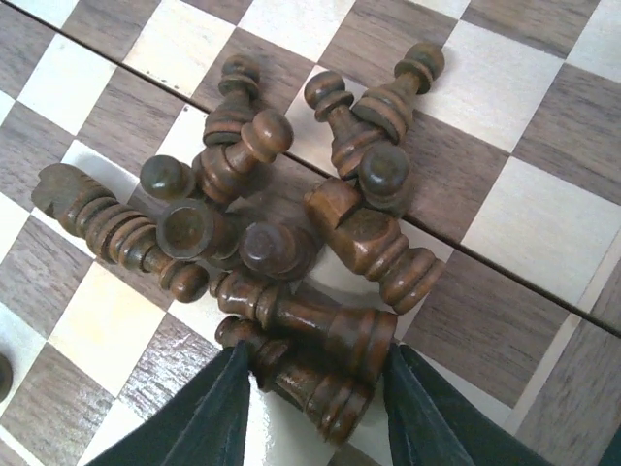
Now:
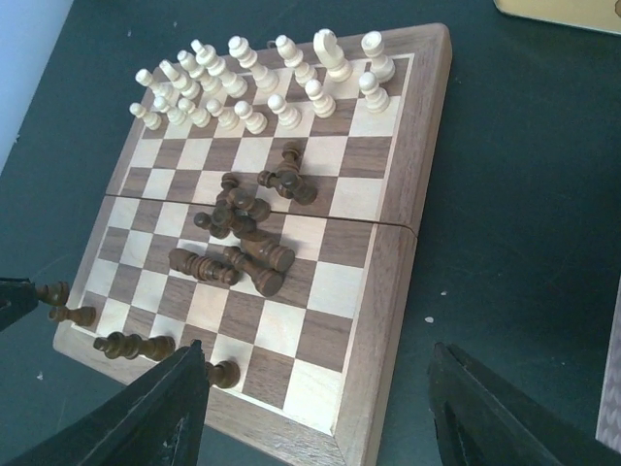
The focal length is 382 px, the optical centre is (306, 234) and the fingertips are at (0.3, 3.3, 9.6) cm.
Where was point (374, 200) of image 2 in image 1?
[589, 255]
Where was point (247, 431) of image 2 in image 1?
out of view
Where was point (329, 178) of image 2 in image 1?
[487, 149]
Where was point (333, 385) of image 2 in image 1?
out of view
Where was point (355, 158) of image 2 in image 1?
[568, 127]
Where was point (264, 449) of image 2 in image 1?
out of view
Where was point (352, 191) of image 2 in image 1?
[538, 208]
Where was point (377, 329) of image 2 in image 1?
out of view
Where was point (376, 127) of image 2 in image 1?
out of view
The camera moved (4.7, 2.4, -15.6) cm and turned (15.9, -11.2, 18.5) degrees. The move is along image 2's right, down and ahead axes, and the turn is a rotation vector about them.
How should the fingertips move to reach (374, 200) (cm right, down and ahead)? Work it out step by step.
In image 1: (589, 255)
Lens distortion: small
Corrected for the turn = (589, 255) rotated by (-15.9, 11.2, -18.5) degrees = (743, 251)
Disparity in x = 743 - 374 = 369 px
Pixels from centre = 743 - 306 = 437 px
Depth = (focal length * move right - pixels from centre * move ahead) / disparity = (382 * 4.7 - 437 * (-15.6)) / 369 = (1795.4 - (-6817.2)) / 369 = 8612.6 / 369 = 23.3 cm
Right of the camera = (x - centre x) * depth / focal length = (374 - 306) * 23.3 / 382 = 4.1 cm
Down from the camera = (y - centre y) * depth / focal length = (200 - 234) * 23.3 / 382 = -2.1 cm
Offset = (right, down, depth) - fingertips = (4.1, -2.1, 23.3) - (0.3, 3.3, 9.6) = (3.8, -5.4, 13.7) cm
Between the fingers? no
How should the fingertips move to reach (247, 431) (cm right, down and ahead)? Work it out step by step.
In image 1: out of view, so can't triangulate
Depth: about 22.5 cm
Right of the camera: about -3.5 cm
Down from the camera: about 11.8 cm
Offset = (right, down, depth) - fingertips = (-3.5, 11.8, 22.5) - (0.3, 3.3, 9.6) = (-3.8, 8.5, 12.9) cm
Between the fingers? no
